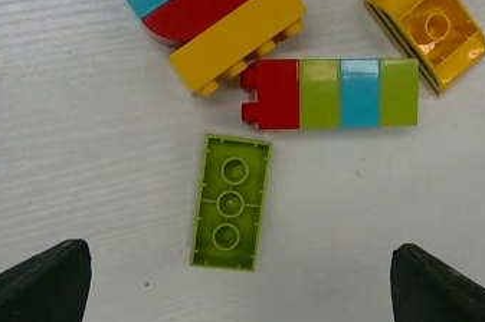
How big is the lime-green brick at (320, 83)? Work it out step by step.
Actual size ≈ 3.0 cm
Edges: (320, 59), (320, 127)
Apparent size = 127 − 59 = 68 px
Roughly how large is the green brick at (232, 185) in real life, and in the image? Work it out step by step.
Actual size ≈ 6.2 cm
Edges: (222, 267), (239, 139)
Apparent size = √((239 − 222)² + (267 − 139)²) = 129 px
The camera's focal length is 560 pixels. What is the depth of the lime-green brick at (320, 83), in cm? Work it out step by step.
Depth = focal length × actual size ÷ apparent size = 560 × 3.0 ÷ 68 = 24.7 cm
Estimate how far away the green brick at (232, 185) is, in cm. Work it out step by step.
Depth = focal length × actual size ÷ apparent size = 560 × 6.2 ÷ 129 = 26.9 cm
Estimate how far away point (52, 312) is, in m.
0.124
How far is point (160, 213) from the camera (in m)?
0.282
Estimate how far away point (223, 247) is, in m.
0.268
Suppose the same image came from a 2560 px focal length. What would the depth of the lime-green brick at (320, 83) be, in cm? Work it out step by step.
Depth = focal length × actual size ÷ apparent size = 2560 × 3.0 ÷ 68 = 112.9 cm
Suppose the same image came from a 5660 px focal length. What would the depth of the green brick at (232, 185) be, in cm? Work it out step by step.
Depth = focal length × actual size ÷ apparent size = 5660 × 6.2 ÷ 129 = 272.0 cm
